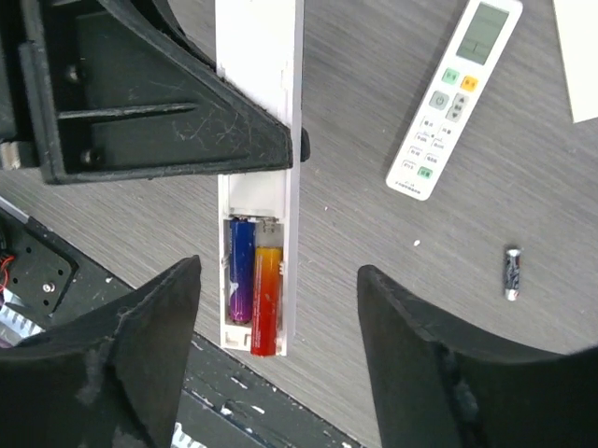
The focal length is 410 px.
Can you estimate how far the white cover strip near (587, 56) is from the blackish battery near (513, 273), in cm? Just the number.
16.6
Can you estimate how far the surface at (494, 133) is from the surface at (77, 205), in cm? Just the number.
37.7
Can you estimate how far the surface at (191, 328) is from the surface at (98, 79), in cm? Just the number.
9.6
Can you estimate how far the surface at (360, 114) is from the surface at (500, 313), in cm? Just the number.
20.2
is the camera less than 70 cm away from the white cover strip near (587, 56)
Yep.
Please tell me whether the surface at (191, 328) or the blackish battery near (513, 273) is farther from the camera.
blackish battery near (513, 273)
